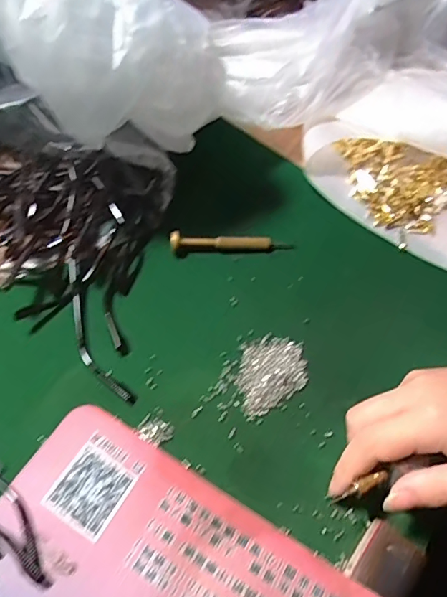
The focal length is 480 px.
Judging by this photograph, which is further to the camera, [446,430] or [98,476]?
[98,476]

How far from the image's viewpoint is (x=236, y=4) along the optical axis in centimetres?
49.7

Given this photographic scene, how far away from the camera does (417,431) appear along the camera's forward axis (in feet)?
0.800

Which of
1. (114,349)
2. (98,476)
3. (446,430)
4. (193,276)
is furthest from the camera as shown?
(193,276)

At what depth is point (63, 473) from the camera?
0.277 meters

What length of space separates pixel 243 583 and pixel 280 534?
0.104 ft

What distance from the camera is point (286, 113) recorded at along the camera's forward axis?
1.255 ft

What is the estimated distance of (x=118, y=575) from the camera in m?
0.254

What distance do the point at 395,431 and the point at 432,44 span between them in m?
0.375

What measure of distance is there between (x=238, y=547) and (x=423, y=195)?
0.309 meters

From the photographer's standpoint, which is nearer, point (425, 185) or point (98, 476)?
point (98, 476)

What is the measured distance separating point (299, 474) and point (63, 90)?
0.266 meters

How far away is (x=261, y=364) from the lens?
1.043 feet

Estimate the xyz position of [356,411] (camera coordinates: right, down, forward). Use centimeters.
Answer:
(7.8, 6.6, 27.9)

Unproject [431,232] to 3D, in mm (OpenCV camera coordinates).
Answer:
(169, -54, 386)

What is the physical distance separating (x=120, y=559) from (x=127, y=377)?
0.104 m

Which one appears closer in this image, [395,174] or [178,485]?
[178,485]

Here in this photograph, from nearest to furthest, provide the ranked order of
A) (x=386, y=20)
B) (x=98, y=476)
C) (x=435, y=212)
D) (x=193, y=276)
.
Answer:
(x=98, y=476)
(x=193, y=276)
(x=435, y=212)
(x=386, y=20)

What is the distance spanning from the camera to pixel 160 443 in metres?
0.290

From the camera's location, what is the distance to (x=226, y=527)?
0.270m

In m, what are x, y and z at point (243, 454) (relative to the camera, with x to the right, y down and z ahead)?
(0.013, 0.096, 0.292)

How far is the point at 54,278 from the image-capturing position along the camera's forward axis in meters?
0.335
